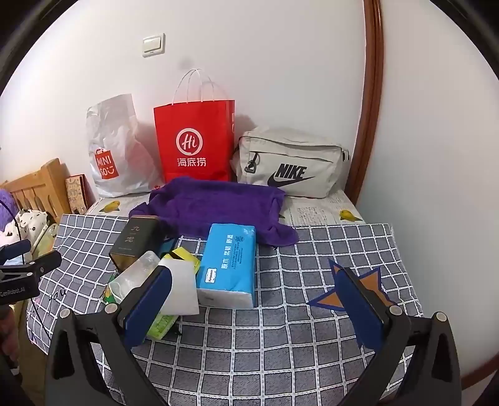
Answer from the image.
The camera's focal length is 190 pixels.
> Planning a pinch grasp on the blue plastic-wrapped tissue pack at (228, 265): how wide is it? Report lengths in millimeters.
88 millimeters
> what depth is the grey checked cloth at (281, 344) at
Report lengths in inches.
9.1 inches
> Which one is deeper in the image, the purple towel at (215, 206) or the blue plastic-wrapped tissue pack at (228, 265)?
the purple towel
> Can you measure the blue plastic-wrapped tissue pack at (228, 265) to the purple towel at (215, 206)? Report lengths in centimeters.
25.9 centimeters
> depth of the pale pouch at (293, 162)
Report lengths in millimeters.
548 millimeters
